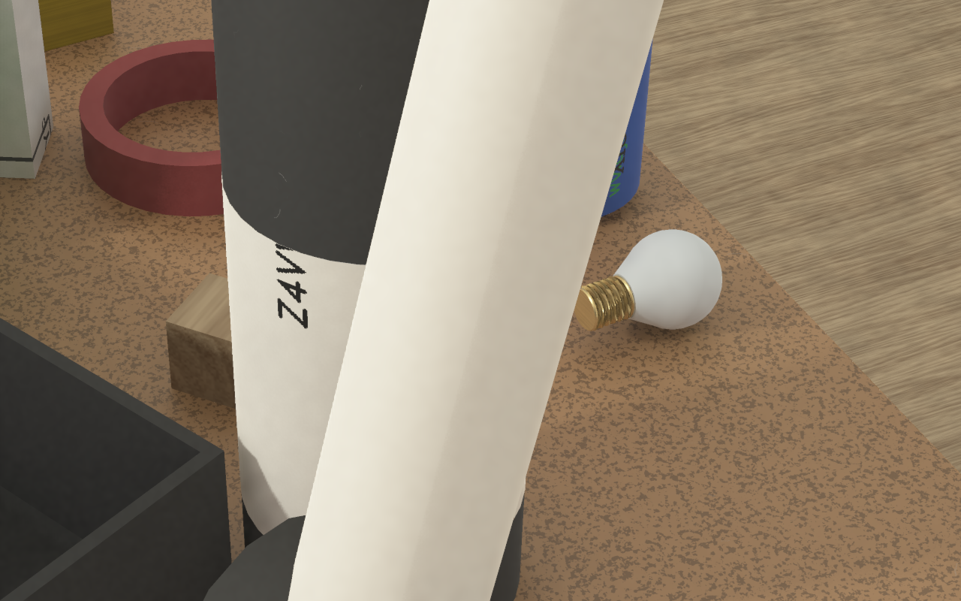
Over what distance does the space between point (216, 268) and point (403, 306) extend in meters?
0.37

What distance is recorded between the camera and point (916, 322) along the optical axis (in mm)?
1959

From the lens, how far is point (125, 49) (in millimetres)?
900

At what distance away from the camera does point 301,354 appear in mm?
548

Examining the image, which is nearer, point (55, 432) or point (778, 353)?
point (55, 432)

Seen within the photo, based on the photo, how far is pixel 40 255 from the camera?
780 millimetres

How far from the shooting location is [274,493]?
590 millimetres

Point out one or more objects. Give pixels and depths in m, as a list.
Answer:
- bulb [655,285]: 0.731 m

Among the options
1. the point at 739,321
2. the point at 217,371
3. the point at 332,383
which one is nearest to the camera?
the point at 332,383

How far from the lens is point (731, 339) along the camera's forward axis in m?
0.75

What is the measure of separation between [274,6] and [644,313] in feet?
0.93

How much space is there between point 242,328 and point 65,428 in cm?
9.3

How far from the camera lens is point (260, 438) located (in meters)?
0.58

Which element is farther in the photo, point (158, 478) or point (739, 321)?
point (739, 321)

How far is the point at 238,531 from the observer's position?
2.181 feet

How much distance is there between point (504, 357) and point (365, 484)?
4.3 cm

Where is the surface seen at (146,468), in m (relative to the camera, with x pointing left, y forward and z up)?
(0.100, 0.608, -0.050)

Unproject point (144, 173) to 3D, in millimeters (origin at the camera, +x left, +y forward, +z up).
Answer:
(131, 793, 49)
